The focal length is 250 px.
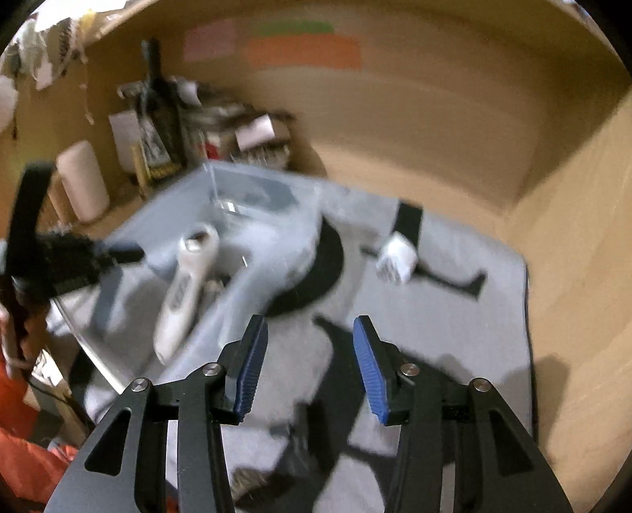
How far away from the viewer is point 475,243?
306mm

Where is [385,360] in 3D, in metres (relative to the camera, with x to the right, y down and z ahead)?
(0.025, 0.037, 0.080)

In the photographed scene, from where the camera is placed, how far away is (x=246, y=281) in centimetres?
16.7

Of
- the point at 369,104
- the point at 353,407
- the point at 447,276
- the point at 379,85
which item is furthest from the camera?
the point at 369,104

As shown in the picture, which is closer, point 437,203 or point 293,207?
point 293,207

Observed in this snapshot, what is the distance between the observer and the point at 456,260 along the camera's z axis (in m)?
0.296

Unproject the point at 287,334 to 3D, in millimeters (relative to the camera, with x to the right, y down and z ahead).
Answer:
(-26, 71, 215)

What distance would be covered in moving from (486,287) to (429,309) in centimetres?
10.3

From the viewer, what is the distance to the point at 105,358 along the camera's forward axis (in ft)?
0.545

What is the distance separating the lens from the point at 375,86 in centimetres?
31.9

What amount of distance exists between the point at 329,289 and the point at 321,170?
0.917 ft

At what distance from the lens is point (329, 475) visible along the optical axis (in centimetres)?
12.8

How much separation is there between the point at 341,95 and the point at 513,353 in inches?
17.26

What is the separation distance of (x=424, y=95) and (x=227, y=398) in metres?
0.423

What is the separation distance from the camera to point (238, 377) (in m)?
0.071

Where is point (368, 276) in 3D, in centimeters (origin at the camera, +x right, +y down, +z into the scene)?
(5.9, 2.2, 27.3)

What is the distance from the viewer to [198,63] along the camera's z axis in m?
0.363

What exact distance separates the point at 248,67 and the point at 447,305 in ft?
1.645

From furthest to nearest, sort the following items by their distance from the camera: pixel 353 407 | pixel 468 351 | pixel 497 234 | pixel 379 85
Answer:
pixel 497 234 > pixel 379 85 > pixel 468 351 > pixel 353 407

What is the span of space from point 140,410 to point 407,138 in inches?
17.33

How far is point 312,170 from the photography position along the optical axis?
1.506 feet

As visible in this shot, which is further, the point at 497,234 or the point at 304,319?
the point at 497,234

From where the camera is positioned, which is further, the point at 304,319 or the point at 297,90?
the point at 297,90
